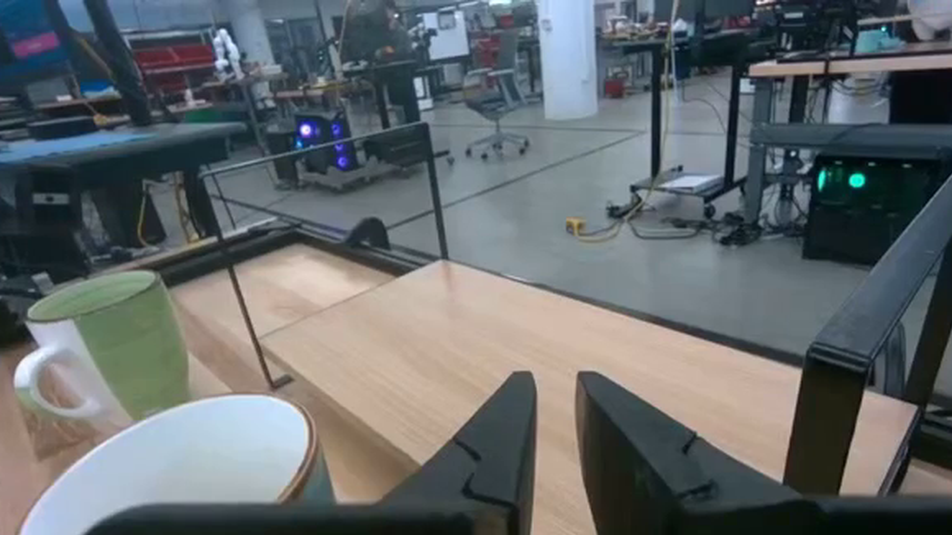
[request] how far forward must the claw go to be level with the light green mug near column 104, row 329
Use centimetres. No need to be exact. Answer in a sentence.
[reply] Only counting the approach direction, the light green mug near column 104, row 329 is forward of the fingertip plane by 24 centimetres.
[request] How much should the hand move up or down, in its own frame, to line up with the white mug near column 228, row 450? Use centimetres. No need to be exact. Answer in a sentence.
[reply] The TCP, moving up or down in the tool frame to center on the white mug near column 228, row 450, needs to go 6 centimetres down.
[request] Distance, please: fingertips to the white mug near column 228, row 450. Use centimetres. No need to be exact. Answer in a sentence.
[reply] The white mug near column 228, row 450 is located 14 centimetres from the end effector's fingertips.
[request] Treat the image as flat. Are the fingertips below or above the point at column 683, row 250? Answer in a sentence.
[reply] In the image, the fingertips are below the point at column 683, row 250.
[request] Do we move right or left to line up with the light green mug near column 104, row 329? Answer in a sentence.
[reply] In this image, the light green mug near column 104, row 329 sits on the gripper's left.
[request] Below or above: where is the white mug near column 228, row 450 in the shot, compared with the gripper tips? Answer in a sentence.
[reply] In the shot, the white mug near column 228, row 450 is below the gripper tips.
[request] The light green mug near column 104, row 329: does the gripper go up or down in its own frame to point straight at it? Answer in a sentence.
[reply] In gripper coordinates, the vertical direction toward the light green mug near column 104, row 329 is down.
